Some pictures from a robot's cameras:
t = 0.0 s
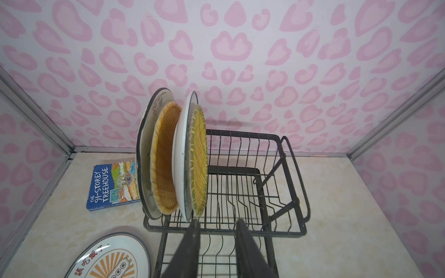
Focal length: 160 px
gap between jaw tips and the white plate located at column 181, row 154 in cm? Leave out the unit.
9.7
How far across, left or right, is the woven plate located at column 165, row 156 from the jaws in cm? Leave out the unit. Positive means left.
+7.2
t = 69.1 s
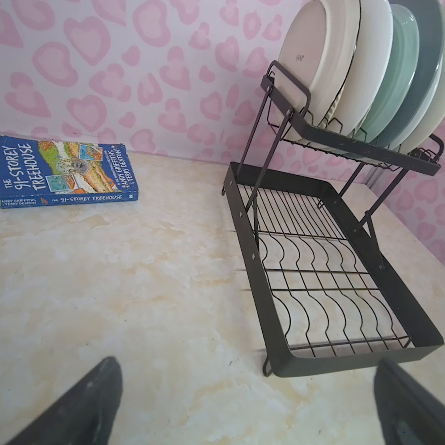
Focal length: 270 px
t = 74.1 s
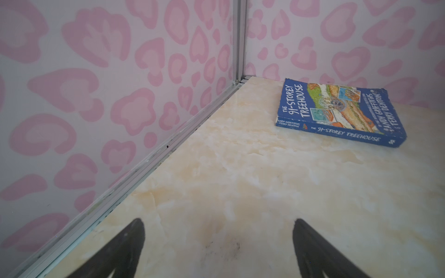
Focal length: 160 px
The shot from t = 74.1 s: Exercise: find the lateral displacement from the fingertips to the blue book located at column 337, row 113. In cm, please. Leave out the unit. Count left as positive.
-23.4
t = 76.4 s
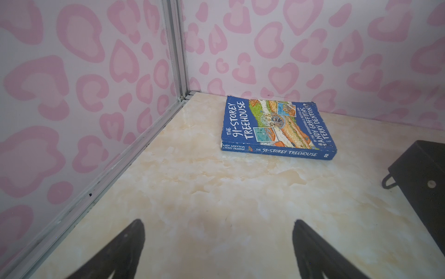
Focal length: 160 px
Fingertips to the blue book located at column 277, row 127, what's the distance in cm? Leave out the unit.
24.6
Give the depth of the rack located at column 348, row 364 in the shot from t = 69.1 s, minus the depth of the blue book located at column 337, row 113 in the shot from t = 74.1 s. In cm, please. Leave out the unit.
6.4
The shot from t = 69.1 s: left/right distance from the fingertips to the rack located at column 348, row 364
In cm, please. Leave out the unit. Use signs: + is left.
-14.4
